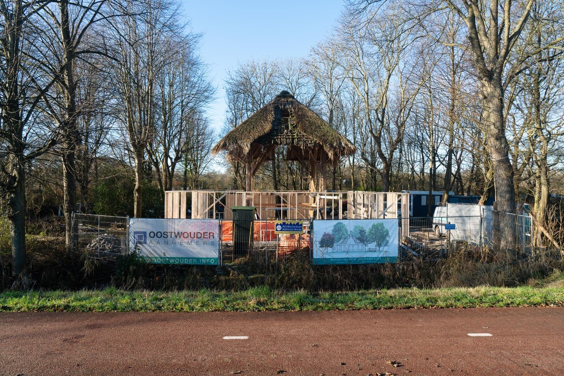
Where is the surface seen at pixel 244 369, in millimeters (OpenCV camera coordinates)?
(-468, 2281, 4895)

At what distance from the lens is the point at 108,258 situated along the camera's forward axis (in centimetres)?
1285

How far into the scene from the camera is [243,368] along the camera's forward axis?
4.93 metres

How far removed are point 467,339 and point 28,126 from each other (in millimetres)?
12044

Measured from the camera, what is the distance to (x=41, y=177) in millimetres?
13883

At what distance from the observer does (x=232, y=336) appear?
6.09 metres

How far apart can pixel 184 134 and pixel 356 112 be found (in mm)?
17334

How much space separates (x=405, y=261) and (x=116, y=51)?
1225 cm

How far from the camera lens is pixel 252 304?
25.4 ft

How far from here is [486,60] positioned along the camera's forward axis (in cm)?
1498

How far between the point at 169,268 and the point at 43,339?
6.63 metres

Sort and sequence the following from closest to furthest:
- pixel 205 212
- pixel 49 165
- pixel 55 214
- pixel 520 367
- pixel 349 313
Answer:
pixel 520 367 < pixel 349 313 < pixel 49 165 < pixel 205 212 < pixel 55 214

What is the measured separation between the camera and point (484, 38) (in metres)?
14.4

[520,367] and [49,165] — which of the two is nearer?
[520,367]

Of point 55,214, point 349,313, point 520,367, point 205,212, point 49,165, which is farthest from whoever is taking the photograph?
point 55,214

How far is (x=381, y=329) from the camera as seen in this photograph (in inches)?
254

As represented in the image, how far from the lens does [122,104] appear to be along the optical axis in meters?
16.6

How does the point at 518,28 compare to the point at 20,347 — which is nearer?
the point at 20,347

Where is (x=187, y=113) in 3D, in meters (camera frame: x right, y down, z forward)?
(-7.99, -6.31, 33.09)

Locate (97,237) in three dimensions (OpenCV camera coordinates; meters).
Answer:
(-6.37, 1.70, 13.43)

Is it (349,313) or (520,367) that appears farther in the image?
(349,313)

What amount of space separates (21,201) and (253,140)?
1030 centimetres

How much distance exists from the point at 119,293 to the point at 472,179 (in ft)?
102
